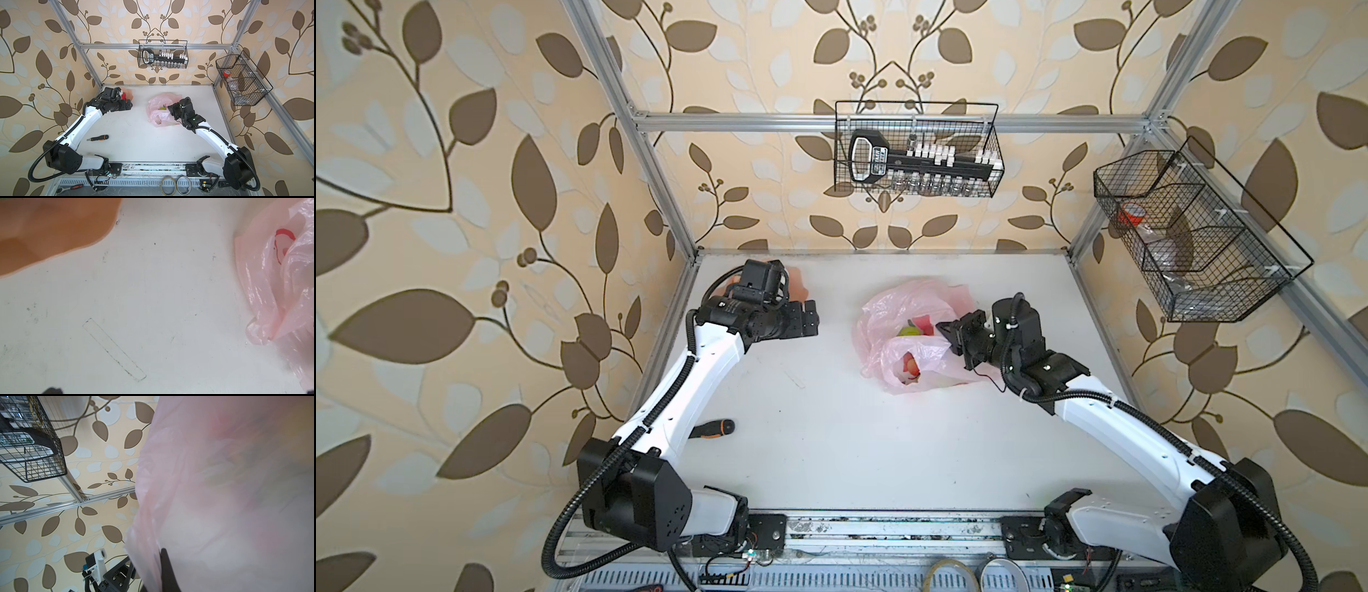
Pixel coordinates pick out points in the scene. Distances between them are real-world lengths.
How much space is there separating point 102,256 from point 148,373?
138 mm

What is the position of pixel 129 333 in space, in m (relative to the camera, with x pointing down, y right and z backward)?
(0.039, -0.030, -0.293)

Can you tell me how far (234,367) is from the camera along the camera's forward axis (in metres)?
0.310

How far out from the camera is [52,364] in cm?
28.3

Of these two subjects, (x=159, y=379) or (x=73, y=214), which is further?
(x=159, y=379)

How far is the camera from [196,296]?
30.4 centimetres

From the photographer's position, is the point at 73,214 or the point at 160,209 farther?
the point at 160,209

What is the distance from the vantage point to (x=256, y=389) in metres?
0.314

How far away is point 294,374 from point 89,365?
26.1cm

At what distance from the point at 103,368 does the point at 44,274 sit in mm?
116

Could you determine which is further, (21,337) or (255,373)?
(255,373)

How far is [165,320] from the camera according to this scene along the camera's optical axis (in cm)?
29.9

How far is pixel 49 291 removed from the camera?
0.282m

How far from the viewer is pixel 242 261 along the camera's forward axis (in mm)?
293

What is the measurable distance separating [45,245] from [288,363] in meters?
0.320

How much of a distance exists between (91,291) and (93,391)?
102 mm

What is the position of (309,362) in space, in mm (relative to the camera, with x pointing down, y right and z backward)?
(85, 210, -323)

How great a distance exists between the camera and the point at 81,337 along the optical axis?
286mm

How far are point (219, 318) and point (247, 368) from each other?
2.78 inches

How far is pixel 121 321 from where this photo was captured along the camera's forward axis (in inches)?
11.49

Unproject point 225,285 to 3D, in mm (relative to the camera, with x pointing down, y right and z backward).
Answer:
(-13, 91, -309)
